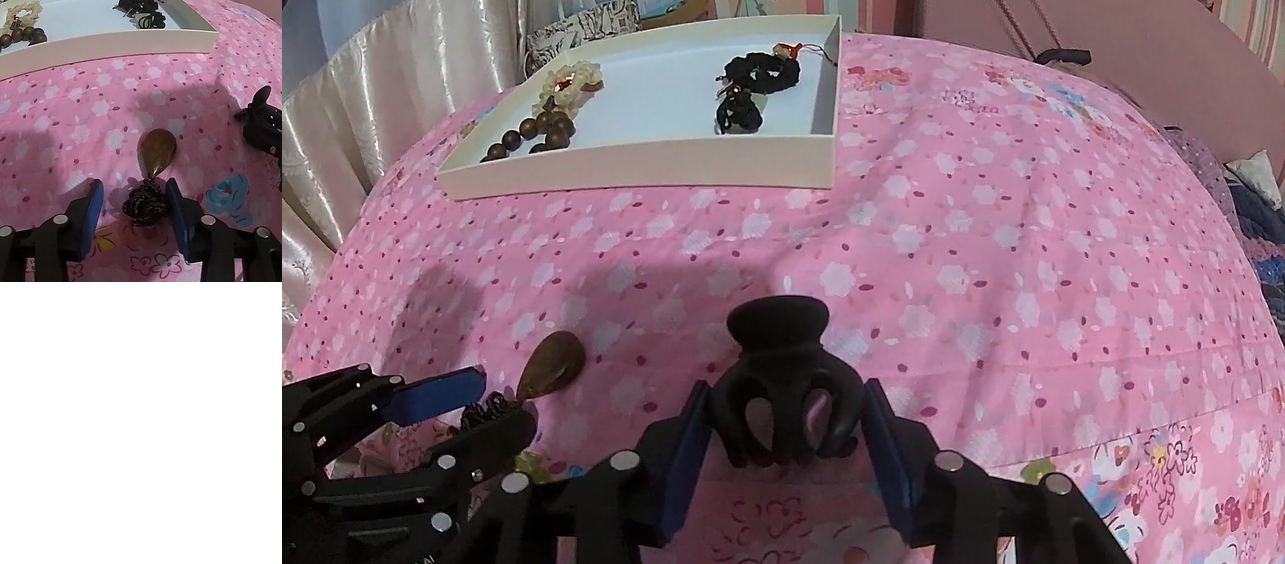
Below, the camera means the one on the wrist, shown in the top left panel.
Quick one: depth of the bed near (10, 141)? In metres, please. Depth: 0.13 m.
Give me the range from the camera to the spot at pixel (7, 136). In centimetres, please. It's 14 cm away.
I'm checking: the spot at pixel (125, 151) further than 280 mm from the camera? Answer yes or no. no
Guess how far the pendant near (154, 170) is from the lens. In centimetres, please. The depth is 13 cm.
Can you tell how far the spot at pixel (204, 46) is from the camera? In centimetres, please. It's 21 cm away.
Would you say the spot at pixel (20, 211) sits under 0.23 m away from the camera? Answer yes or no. yes
